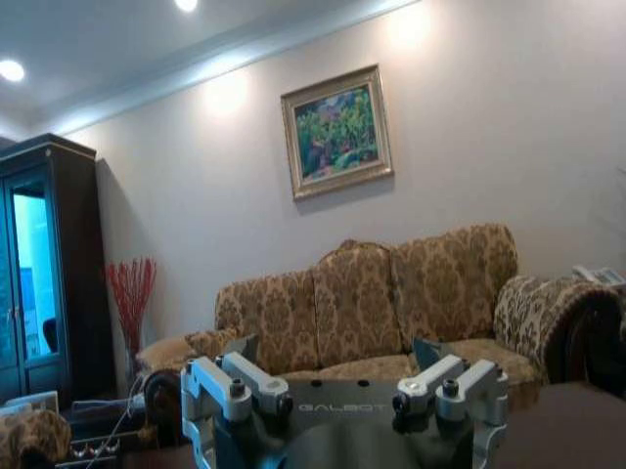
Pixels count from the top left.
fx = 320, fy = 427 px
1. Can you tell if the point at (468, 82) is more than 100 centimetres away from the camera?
Yes.
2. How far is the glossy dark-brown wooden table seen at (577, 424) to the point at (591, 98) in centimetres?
208
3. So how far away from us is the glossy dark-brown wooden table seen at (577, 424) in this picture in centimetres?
77
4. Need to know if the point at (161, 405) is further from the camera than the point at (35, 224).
No.
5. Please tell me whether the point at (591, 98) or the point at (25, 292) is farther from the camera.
point at (25, 292)
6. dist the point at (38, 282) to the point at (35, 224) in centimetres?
35
